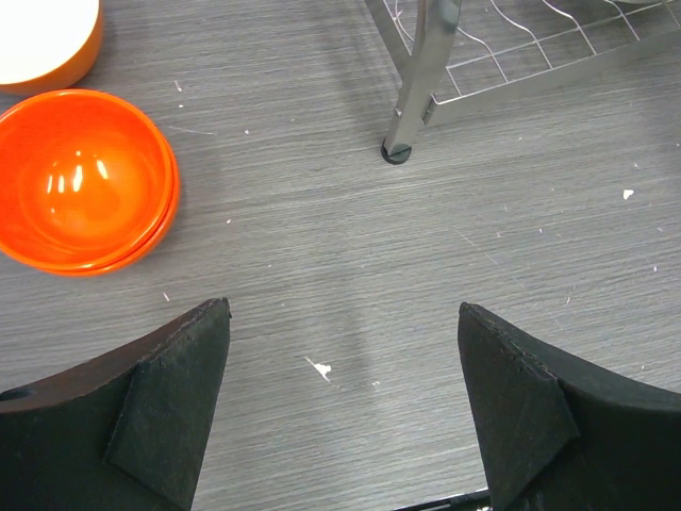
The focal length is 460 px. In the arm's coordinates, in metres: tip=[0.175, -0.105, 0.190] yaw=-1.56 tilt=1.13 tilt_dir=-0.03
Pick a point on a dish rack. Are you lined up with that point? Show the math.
Dish rack: at (480, 52)
Going straight down, the gripper lands at: (323, 347)
Offset right in the image ≈ 0.129 m
Offset up in the image ≈ 0.243 m
Image right, in the arm's axes = (cos(yaw), sin(yaw)) = (cos(-1.56), sin(-1.56)) = (0.011, -1.000)
Image up, in the arm's axes = (-sin(yaw), cos(yaw)) = (1.000, 0.011)
Move = offset right · image right + offset up · image up = 0.129 · (0.011, -1.000) + 0.243 · (1.000, 0.011) = (0.244, -0.126) m
New position = tip + move = (0.175, -0.105) + (0.244, -0.126) = (0.419, -0.231) m
Length of the move = √(0.244² + (-0.126)²) = 0.275 m
Lined up (within 0.02 m)? 0.275 ≥ 0.02, so no
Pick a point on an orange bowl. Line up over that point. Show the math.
Orange bowl: at (69, 169)
Going straight down, the gripper lands at: (323, 347)
Offset right in the image ≈ -0.164 m
Offset up in the image ≈ 0.108 m
Image right, in the arm's axes = (cos(yaw), sin(yaw)) = (cos(-1.56), sin(-1.56)) = (0.011, -1.000)
Image up, in the arm's axes = (-sin(yaw), cos(yaw)) = (1.000, 0.011)
Move = offset right · image right + offset up · image up = -0.164 · (0.011, -1.000) + 0.108 · (1.000, 0.011) = (0.106, 0.165) m
New position = tip + move = (0.175, -0.105) + (0.106, 0.165) = (0.281, 0.060) m
Length of the move = √(0.106² + 0.165²) = 0.196 m
Lined up before the move (within 0.02 m)? 0.196 ≥ 0.02, so no
